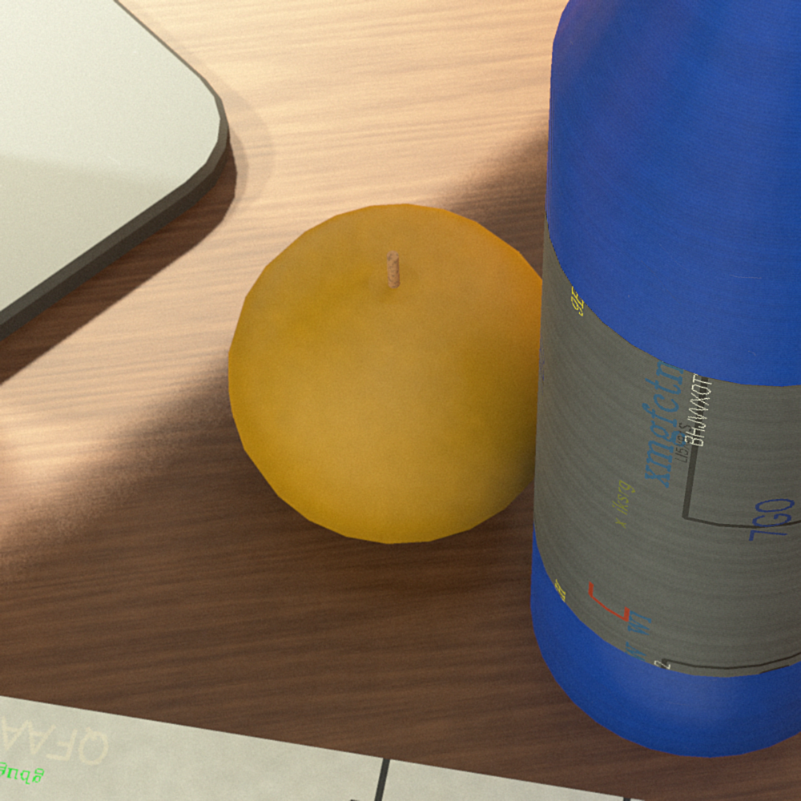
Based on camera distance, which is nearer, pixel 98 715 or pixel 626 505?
pixel 626 505

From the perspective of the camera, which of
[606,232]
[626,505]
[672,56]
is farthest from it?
[626,505]

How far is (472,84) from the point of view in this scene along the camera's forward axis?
63.7 centimetres

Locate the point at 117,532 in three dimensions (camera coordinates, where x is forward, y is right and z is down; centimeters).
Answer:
(56.8, -6.6, 3.1)

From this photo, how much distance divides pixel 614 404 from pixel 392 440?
0.296 ft

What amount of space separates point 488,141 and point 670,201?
0.827 ft

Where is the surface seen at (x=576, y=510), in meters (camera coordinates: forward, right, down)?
(0.475, 0.034, 0.021)

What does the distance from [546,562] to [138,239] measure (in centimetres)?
15.5

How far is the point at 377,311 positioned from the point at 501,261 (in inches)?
1.27

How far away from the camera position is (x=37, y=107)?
62.4cm

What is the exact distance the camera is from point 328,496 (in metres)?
0.525

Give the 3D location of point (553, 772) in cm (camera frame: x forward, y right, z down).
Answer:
(53.3, 3.3, 8.1)

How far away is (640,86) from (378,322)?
0.489 feet

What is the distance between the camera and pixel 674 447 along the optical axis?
431 millimetres

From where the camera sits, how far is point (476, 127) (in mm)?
629

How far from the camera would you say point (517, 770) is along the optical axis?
0.533m

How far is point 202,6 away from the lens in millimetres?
654

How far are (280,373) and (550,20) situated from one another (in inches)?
6.79

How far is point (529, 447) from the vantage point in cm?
52.8

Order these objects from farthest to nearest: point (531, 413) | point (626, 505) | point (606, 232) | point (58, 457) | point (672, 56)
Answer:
point (58, 457) > point (531, 413) > point (626, 505) > point (606, 232) > point (672, 56)

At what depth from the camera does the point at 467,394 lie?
1.684ft

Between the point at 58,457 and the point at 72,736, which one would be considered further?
the point at 58,457
